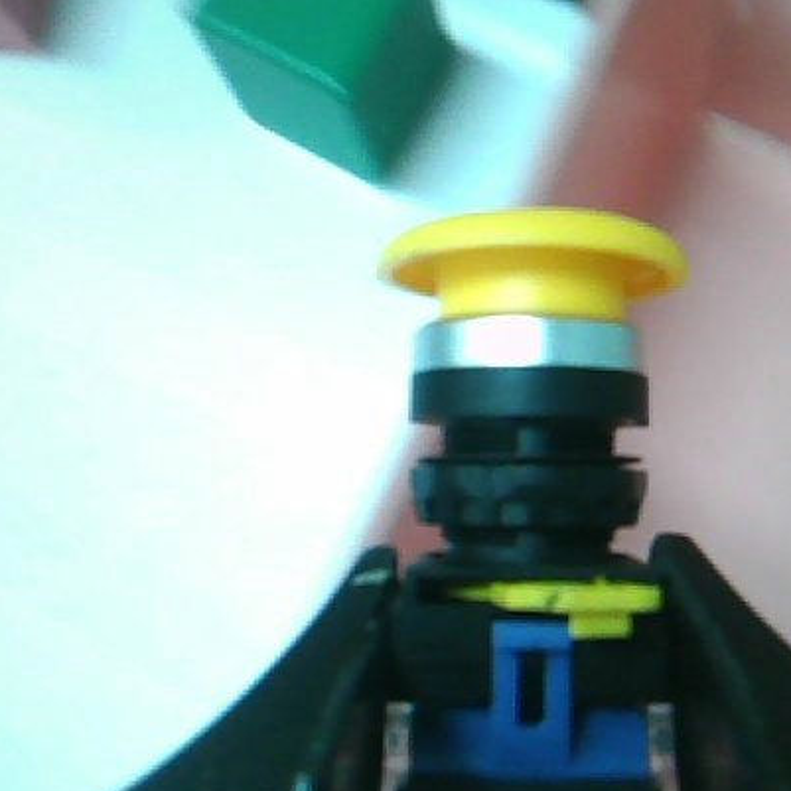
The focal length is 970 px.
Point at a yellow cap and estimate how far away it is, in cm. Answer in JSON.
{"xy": [537, 261], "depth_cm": 10.6}
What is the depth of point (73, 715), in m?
0.26
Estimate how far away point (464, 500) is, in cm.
10.2
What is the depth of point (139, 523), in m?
0.27
